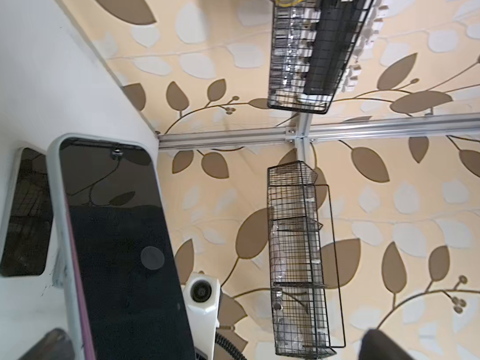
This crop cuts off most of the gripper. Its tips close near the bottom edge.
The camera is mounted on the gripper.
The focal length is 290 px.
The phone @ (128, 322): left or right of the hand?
Left.

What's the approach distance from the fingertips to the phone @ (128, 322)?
1.9 in.

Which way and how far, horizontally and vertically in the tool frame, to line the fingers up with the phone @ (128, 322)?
1.8 in left and 1.9 in down.

